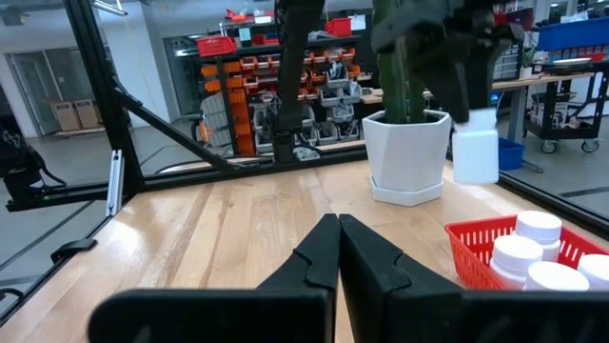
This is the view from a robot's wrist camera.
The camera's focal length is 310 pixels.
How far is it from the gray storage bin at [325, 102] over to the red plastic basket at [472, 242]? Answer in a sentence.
The distance is about 2110 mm.
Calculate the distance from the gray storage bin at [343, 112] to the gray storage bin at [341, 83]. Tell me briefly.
Around 224 mm.
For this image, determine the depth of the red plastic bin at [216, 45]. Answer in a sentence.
The camera is 2552 mm from the red plastic bin at [216, 45].
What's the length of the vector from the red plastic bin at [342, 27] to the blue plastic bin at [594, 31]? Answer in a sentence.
It comes to 1983 mm.
